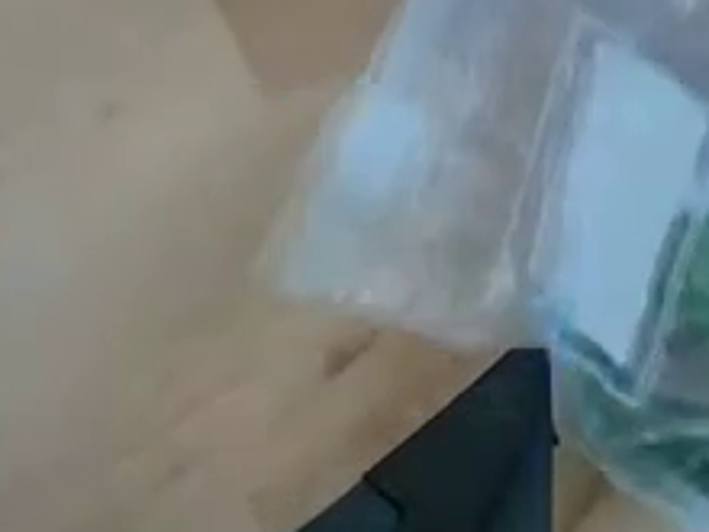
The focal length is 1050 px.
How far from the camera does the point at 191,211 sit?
11.5 centimetres

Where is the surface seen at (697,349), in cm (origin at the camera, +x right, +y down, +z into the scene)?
(5.3, 1.3, 15.5)

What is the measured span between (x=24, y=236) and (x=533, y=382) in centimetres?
4.9

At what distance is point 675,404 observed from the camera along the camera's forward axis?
148 mm

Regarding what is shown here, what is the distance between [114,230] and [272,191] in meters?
0.019

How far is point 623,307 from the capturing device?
0.499 feet

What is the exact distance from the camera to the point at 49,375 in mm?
102

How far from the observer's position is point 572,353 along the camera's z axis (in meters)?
0.143

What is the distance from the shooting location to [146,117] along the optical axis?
115 millimetres

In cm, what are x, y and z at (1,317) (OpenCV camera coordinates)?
(-3.1, 0.4, 10.0)

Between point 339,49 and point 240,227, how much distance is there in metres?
0.030

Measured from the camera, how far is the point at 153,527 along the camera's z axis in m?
0.103

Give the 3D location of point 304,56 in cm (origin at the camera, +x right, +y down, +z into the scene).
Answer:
(-0.6, -2.6, 13.1)

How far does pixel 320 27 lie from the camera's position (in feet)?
0.438

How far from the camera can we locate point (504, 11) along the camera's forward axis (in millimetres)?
159
